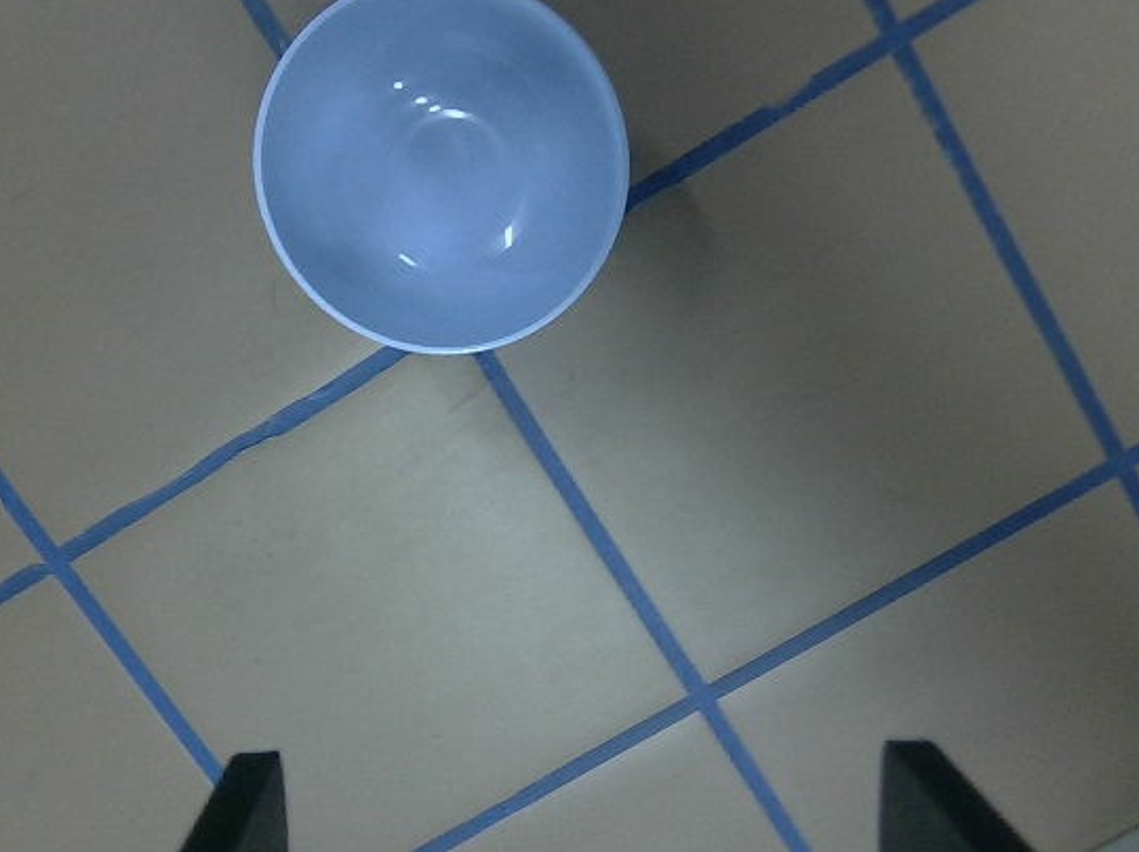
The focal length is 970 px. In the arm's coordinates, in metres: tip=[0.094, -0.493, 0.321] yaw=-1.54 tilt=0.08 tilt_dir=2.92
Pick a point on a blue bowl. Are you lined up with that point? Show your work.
Blue bowl: at (441, 158)
Going straight down, the gripper lands at: (539, 412)
Offset right in the picture ≈ -0.044 m
Offset up in the picture ≈ 0.121 m
Picture right, in the arm's axes = (cos(yaw), sin(yaw)) = (cos(-1.54), sin(-1.54)) = (0.031, -1.000)
Picture up, in the arm's axes = (-sin(yaw), cos(yaw)) = (1.000, 0.031)
Move = offset right · picture right + offset up · picture up = -0.044 · (0.031, -1.000) + 0.121 · (1.000, 0.031) = (0.120, 0.048) m
Goal = tip + move = (0.094, -0.493) + (0.120, 0.048) = (0.214, -0.445) m
Length of the move = √(0.120² + 0.048²) = 0.129 m
Lined up (within 0.02 m)? 0.129 ≥ 0.02, so no
